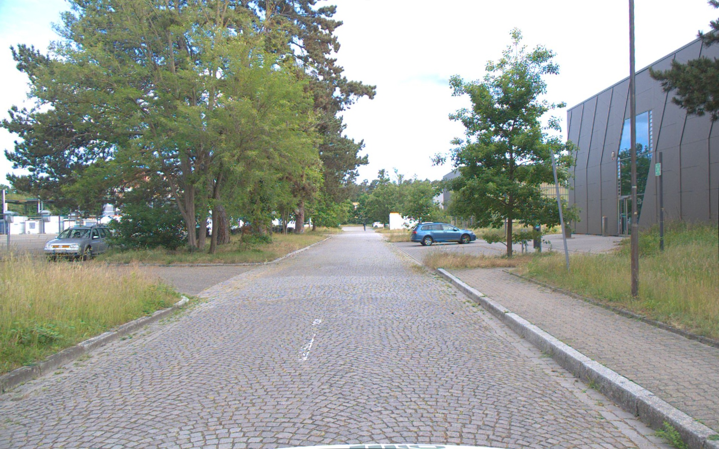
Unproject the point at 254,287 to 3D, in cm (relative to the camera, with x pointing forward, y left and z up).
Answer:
(1508, 276, -159)

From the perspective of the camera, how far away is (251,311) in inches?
439

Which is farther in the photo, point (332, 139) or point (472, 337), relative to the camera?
point (332, 139)

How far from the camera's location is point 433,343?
7.89 meters

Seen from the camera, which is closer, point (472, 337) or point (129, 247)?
point (472, 337)

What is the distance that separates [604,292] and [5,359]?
9103 millimetres

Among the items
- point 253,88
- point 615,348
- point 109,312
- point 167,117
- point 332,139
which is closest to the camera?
point 615,348

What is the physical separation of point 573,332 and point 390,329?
251 cm

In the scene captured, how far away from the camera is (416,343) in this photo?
25.7 feet

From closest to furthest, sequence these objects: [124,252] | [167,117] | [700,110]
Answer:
[700,110] → [167,117] → [124,252]

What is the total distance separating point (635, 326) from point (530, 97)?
13559 millimetres

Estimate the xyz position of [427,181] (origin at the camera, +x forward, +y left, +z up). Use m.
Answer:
(52.85, -5.43, 3.30)

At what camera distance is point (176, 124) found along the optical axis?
74.9ft

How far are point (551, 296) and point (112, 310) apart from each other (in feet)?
25.9

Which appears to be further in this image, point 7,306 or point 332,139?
point 332,139

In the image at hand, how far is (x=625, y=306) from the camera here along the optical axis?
31.2ft

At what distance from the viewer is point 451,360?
22.6 ft

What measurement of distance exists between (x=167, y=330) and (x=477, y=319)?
5017 millimetres

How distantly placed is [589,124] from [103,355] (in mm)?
43416

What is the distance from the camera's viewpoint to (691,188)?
1253 inches

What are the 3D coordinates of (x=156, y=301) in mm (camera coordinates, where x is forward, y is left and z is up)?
(11542, 3990, -1469)

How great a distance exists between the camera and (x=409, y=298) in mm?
12831

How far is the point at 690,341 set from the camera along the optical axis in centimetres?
713
